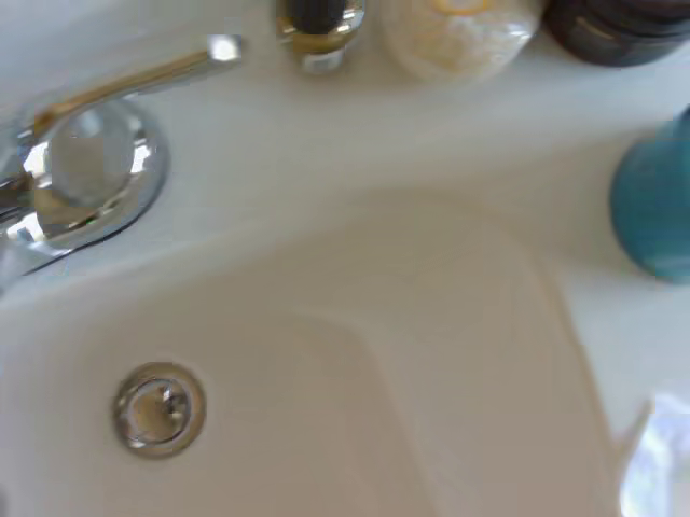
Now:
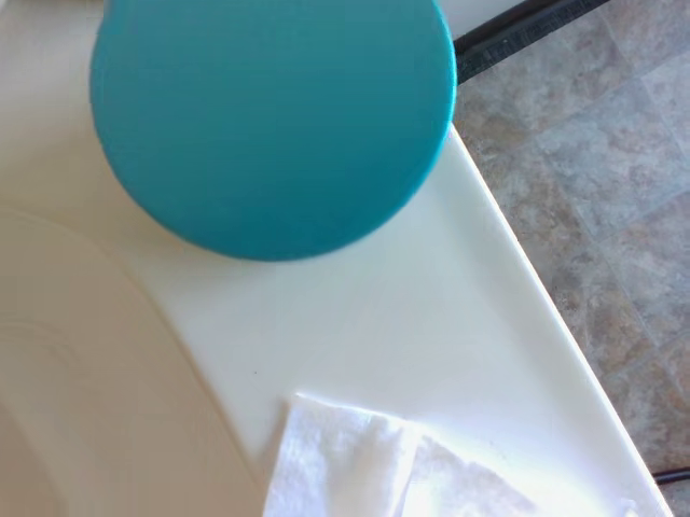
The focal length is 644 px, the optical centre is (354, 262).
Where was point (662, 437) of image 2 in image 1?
out of view
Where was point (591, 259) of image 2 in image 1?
out of view
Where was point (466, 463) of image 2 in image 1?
out of view
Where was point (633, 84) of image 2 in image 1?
out of view
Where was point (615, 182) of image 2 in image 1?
out of view
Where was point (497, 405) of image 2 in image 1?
out of view
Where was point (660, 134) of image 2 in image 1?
out of view
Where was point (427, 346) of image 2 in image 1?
out of view
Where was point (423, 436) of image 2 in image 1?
out of view
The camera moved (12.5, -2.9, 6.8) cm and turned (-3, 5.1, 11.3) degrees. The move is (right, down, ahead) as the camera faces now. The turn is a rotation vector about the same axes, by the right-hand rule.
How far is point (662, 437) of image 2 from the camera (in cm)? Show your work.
In image 1: out of view, so can't triangulate
Depth ≈ 111.9 cm
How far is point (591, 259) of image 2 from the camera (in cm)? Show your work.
In image 1: out of view, so can't triangulate
Depth ≈ 111.1 cm
